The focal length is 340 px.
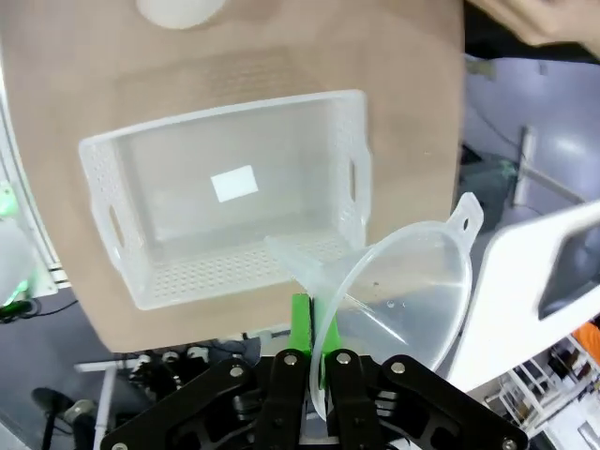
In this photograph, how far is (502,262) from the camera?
0.631 metres

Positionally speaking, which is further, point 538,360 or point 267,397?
point 538,360

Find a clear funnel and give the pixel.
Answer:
(412, 272)

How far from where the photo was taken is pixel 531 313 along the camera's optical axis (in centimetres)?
77.8

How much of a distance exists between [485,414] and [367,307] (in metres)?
0.103

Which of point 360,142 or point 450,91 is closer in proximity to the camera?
point 360,142

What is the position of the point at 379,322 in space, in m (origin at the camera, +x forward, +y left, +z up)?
(0.177, -0.042, -0.050)

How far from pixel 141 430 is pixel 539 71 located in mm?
2254

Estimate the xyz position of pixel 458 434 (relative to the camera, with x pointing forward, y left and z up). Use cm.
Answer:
(7.5, -4.3, -5.6)

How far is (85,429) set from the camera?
5.192ft

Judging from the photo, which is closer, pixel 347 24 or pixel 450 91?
pixel 347 24

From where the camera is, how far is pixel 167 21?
0.974 feet

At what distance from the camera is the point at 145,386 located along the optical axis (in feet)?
5.178

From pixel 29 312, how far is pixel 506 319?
1129 millimetres

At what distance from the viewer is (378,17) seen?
349 mm

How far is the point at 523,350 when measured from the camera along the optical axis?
0.881 metres

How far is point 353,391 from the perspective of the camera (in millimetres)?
89

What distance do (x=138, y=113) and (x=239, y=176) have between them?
145mm
